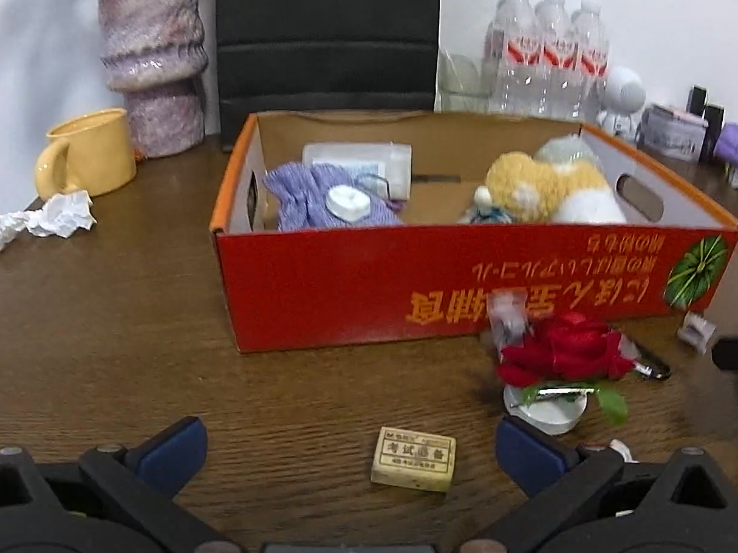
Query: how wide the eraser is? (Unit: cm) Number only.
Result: 3.2
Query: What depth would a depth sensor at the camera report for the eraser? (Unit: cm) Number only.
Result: 17.0
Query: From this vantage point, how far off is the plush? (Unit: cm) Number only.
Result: 31.1
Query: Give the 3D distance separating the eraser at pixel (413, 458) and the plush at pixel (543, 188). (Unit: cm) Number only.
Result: 23.8
